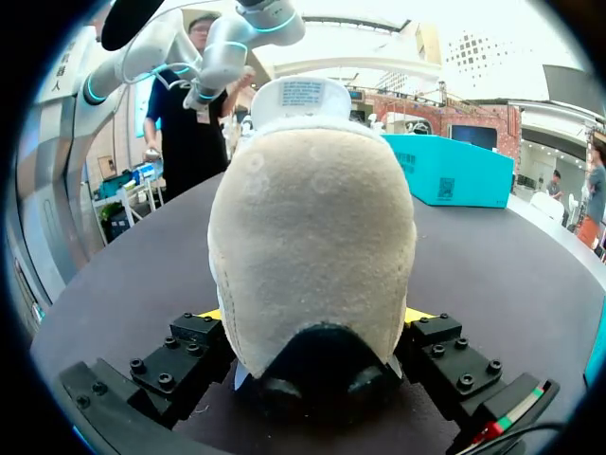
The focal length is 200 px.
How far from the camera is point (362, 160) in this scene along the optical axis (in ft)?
0.167

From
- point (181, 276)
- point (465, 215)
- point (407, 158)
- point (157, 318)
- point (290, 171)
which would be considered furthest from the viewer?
point (407, 158)

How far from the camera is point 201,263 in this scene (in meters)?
0.198

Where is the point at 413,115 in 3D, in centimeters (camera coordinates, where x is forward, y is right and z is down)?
(519.6, 318.5, -389.2)

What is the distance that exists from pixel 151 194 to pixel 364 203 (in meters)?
2.344

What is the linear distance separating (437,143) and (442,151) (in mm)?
18

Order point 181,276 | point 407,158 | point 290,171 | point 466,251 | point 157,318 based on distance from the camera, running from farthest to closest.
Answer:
1. point 407,158
2. point 466,251
3. point 181,276
4. point 157,318
5. point 290,171

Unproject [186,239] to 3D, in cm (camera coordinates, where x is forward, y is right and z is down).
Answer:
(25.0, -19.4, 0.9)

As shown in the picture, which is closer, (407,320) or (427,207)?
(407,320)

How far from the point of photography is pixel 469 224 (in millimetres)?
276

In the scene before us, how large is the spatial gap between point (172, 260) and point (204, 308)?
0.110m

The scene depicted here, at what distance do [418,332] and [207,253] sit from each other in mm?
230

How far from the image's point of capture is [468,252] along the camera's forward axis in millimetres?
200

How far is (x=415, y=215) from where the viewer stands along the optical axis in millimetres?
310

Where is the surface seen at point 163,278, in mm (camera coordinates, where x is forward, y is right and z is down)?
(168, -170, 50)

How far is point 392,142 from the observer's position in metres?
0.495

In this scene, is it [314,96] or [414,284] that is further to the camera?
[414,284]

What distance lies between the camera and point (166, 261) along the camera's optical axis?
0.647 feet

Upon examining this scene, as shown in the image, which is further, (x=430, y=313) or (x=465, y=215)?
(x=465, y=215)

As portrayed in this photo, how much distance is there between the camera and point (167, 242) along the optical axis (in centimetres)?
24.2

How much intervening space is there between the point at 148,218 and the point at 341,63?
7872mm

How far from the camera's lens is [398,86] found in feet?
16.725

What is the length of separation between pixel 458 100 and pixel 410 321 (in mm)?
7197
